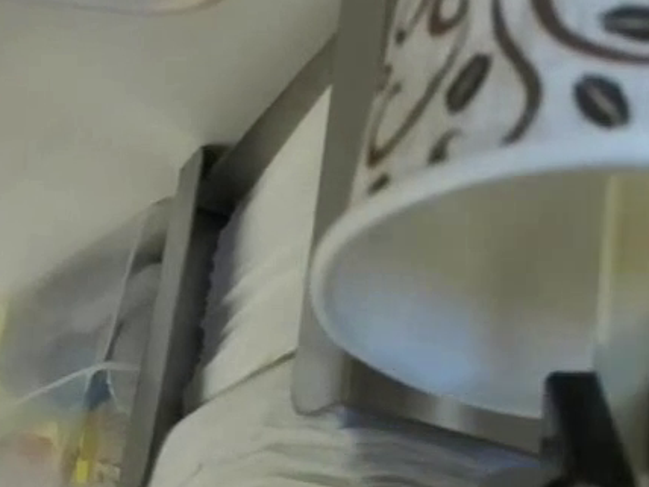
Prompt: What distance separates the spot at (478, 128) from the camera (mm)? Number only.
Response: 128

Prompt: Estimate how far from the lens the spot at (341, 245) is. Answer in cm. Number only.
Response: 14.3

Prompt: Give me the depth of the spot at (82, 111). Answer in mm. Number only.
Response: 340

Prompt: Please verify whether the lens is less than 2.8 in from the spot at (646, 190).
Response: no

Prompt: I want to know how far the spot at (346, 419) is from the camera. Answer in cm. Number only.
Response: 20.7

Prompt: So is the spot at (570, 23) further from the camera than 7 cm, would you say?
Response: yes

